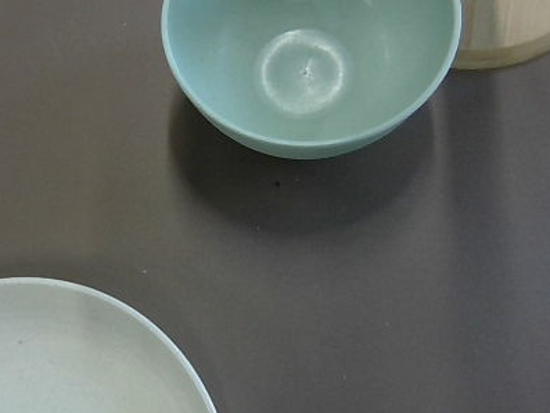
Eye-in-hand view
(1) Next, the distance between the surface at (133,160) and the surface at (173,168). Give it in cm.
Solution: 2.2 cm.
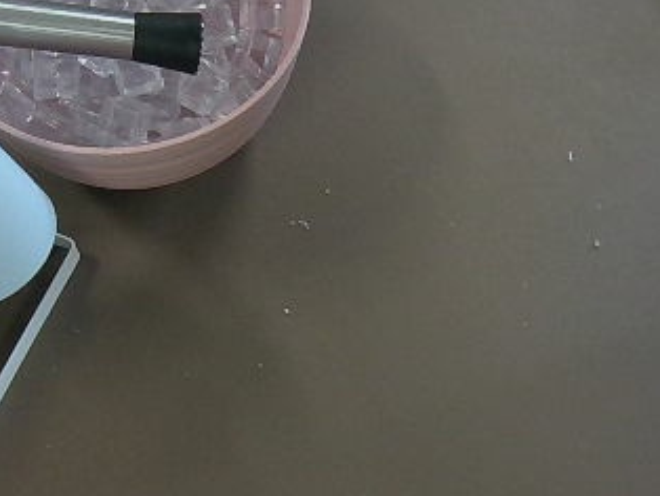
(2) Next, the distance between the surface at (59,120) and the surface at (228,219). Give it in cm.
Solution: 10.8 cm.
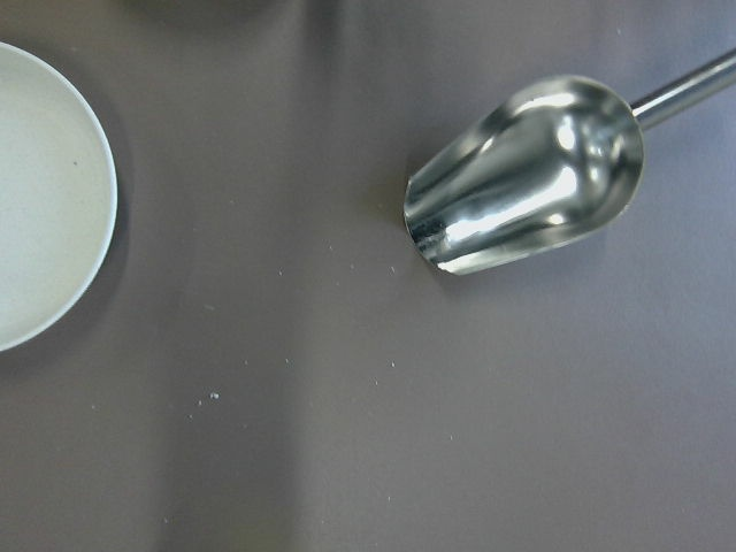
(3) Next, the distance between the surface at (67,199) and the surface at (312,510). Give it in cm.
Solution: 26.1 cm.
